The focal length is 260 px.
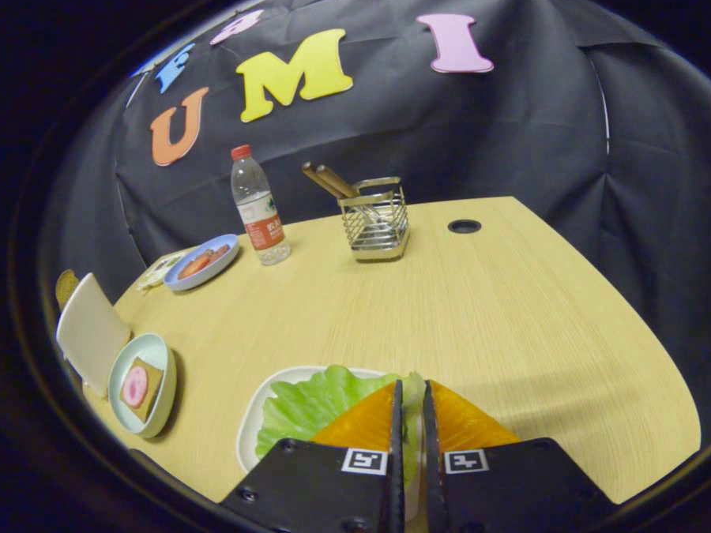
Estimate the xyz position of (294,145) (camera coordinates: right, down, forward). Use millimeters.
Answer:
(-197, -388, 636)

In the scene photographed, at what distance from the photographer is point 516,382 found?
0.464 ft

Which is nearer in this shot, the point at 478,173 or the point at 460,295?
the point at 460,295

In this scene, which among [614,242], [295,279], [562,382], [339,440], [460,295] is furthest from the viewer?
[614,242]

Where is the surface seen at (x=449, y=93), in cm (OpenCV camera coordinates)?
(20.1, -52.6, 48.0)

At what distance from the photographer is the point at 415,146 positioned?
58.8 centimetres

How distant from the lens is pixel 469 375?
16.3 cm

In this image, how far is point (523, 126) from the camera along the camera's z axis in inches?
18.64

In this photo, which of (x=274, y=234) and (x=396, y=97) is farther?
(x=396, y=97)

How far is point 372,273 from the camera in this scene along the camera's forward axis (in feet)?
1.082

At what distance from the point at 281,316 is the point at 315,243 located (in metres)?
0.208

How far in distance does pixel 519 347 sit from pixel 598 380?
0.082 metres

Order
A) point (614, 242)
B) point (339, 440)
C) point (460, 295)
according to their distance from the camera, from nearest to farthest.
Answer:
1. point (339, 440)
2. point (460, 295)
3. point (614, 242)

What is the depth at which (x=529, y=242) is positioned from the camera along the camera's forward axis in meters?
0.300

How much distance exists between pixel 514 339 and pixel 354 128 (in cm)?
66.0

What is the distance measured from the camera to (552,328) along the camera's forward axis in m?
0.170

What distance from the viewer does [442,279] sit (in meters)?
0.281

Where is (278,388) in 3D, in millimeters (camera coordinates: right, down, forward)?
(-66, 106, 171)

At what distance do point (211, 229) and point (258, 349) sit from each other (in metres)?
0.746

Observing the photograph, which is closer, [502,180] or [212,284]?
[212,284]

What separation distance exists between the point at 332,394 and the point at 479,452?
12.6cm

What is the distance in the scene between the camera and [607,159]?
37.0 cm

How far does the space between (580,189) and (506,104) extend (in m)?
0.357
